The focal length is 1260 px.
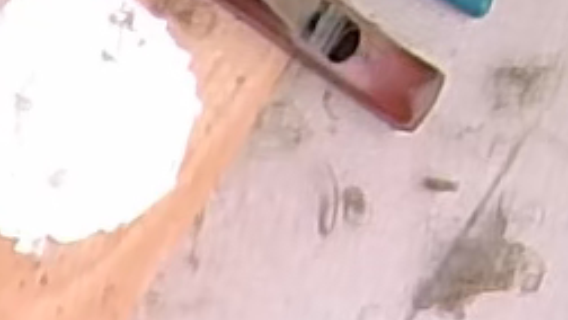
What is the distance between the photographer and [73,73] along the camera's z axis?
0.87 m

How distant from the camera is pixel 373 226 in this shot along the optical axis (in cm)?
91.6

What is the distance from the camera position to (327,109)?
917 millimetres

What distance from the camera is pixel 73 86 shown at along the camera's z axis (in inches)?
34.15

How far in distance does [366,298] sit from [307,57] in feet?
0.58

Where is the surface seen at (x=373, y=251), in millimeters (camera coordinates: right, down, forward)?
(64, 66, 915)

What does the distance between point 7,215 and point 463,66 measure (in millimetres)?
344

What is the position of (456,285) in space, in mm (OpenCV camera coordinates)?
(124, 90, 921)

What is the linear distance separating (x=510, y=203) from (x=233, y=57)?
0.23 meters

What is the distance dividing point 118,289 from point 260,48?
0.650 feet

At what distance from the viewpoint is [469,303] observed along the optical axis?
0.92m

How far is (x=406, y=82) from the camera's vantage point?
0.89 meters

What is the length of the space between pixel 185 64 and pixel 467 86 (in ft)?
0.68

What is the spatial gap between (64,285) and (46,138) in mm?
103

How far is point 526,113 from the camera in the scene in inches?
36.97

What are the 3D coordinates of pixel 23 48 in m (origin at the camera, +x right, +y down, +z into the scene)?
(-0.179, -0.077, 0.862)

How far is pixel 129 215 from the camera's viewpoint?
0.88 metres

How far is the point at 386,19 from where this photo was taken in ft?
3.03
